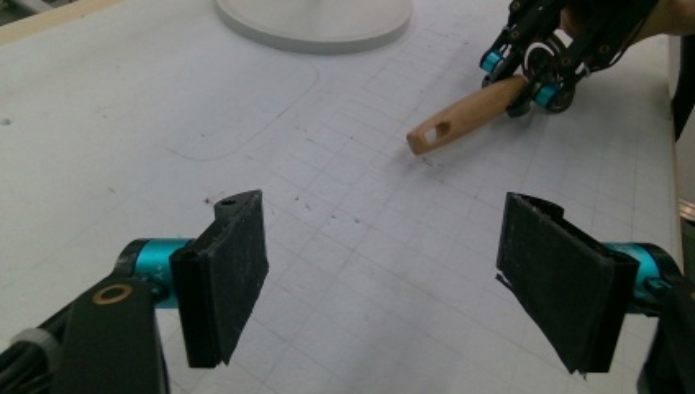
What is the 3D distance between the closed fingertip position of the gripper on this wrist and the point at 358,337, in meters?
0.08

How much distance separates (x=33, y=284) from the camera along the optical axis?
0.553 feet

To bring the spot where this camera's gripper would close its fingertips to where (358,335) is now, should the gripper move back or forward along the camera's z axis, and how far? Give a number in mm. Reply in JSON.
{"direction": "forward", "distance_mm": 56}

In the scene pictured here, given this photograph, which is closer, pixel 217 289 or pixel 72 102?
pixel 217 289

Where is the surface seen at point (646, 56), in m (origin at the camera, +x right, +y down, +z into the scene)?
(0.331, -0.152, 0.387)

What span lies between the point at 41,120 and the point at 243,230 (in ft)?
0.79

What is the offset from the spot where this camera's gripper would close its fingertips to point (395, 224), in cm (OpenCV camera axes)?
(1.9, 1.0, 9.9)

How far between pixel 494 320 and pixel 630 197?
0.15m

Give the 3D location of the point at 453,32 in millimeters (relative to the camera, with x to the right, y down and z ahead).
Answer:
(114, -173, 375)

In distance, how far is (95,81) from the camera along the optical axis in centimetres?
26.8

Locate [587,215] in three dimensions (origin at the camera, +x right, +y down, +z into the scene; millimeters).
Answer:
(159, 13, 231)

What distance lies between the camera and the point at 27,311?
16.1cm

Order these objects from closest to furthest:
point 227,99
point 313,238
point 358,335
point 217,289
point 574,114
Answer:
point 217,289, point 358,335, point 313,238, point 227,99, point 574,114

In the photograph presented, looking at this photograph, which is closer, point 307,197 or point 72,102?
point 307,197

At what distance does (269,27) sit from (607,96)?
0.32m

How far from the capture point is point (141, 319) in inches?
2.27

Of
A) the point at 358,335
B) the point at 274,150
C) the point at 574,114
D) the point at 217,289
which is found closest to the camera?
the point at 217,289

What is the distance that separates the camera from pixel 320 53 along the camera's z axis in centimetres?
32.0

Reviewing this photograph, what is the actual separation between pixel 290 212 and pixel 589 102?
0.948 ft

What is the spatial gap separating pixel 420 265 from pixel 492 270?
0.04m

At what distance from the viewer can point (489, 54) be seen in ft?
0.91

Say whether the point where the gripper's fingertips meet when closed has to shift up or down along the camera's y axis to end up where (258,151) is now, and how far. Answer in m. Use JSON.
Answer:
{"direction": "up", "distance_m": 0.036}

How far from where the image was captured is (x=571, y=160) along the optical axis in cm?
26.5

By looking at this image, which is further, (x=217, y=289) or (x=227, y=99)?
(x=227, y=99)

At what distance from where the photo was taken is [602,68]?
24.5 cm

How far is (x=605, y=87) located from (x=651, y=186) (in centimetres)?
12.8

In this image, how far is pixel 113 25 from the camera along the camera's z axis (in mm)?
319
